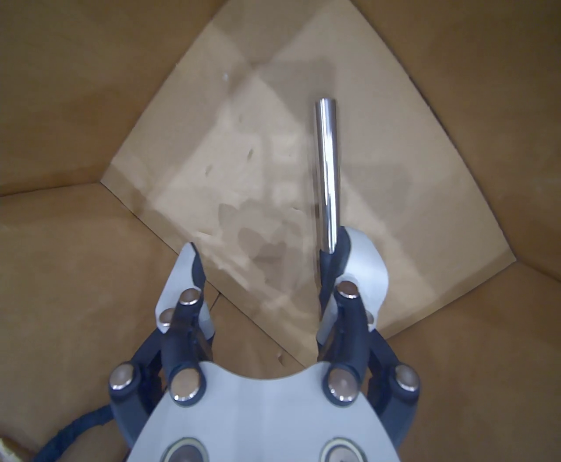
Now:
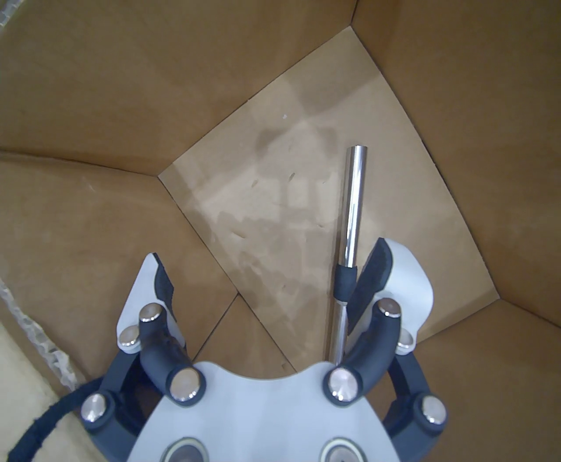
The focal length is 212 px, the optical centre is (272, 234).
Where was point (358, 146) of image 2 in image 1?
[324, 100]
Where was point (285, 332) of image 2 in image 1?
[278, 326]
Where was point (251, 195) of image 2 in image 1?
[208, 184]
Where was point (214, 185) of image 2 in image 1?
[163, 180]
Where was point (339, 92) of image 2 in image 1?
[289, 28]
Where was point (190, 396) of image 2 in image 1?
on the gripper
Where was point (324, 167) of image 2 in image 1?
[287, 134]
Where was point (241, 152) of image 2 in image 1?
[183, 134]
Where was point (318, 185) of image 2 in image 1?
[284, 158]
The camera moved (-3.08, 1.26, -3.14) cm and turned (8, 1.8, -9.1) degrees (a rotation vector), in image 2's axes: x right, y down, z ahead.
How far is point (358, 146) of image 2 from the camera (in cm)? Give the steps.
Same point in image 1: (324, 100)
Lens distortion: too large to triangulate
Depth ≈ 16.9 cm
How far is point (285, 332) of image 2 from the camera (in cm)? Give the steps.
Same point in image 1: (278, 326)
Lens distortion: small
Without the rotation = (278, 326) rotated by (-8, -1.8, 9.1) degrees = (253, 363)
Parallax in x = 253 − 285 = -32 px
Pixels from centre = 253 − 272 = -19 px
Depth = (focal length × move right − pixels from centre × move ahead) / parallax = (212 × (-3.08) − (-19) × (-3.14)) / (-32) = (-652.96 − 59.66) / (-32) = -712.62 / (-32) = 22.3 cm
